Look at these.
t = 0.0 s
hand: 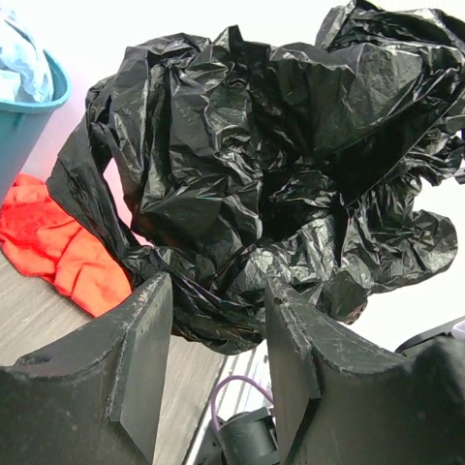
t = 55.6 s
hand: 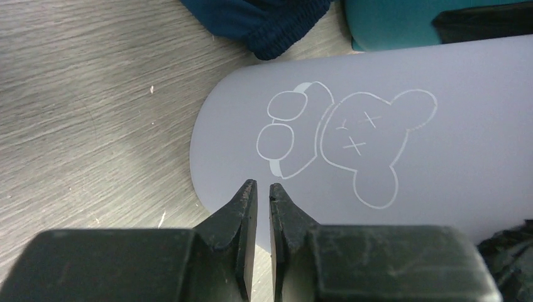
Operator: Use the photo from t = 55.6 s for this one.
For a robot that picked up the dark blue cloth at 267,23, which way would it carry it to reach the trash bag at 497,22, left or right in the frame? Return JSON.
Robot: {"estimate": "right"}
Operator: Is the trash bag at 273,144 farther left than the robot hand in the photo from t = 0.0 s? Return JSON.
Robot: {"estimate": false}
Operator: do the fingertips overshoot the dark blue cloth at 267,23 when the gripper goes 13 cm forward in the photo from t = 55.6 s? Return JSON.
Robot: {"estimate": false}
